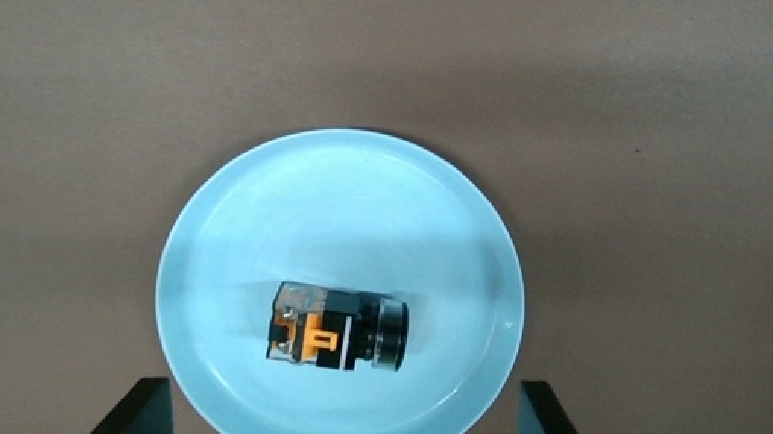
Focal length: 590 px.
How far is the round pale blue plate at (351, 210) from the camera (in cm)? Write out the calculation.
Real size ≈ 18.6 cm
Opposite edges: (157, 302), (523, 302)
Apparent size = 523 − 157 = 366 px
Depth = focal length × real size ÷ apparent size = 590 × 18.6 ÷ 366 = 30.0 cm
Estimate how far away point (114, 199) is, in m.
0.30
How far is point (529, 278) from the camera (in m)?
0.31
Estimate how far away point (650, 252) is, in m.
0.31
